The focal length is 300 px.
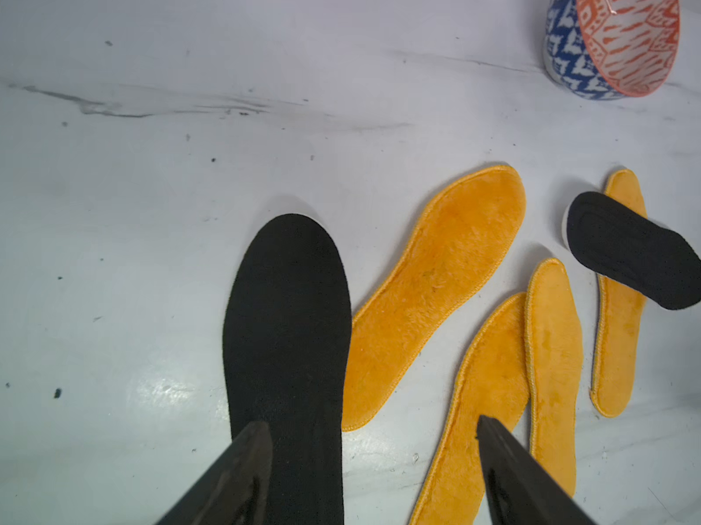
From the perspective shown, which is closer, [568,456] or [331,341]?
[331,341]

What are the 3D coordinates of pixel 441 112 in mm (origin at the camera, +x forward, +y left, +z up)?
(226, -71, 108)

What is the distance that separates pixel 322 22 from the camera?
196 millimetres

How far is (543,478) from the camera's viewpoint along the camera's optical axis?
2.61 inches

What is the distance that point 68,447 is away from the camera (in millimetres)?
170

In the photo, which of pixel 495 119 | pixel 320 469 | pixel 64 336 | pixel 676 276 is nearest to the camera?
pixel 64 336

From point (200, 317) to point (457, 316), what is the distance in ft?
0.618

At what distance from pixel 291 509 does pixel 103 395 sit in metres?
0.132

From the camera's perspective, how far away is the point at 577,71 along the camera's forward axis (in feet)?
0.693

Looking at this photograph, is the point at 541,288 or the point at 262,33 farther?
the point at 541,288

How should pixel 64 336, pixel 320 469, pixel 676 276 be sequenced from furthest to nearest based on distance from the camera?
1. pixel 676 276
2. pixel 320 469
3. pixel 64 336

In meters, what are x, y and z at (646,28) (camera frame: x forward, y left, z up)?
(0.236, -0.247, 0.184)

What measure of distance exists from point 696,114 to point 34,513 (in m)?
0.661

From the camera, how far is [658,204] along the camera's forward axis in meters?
0.315

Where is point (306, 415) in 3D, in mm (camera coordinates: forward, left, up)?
(198, 28, -95)

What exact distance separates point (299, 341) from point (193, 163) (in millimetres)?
120

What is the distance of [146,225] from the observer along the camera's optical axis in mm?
175

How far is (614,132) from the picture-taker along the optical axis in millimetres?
286

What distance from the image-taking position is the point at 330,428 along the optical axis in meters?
0.204

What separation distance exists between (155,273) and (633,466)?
1.694 ft

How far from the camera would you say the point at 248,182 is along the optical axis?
189mm

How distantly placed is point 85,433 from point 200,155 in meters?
0.160

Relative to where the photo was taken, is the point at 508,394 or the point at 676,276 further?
the point at 676,276
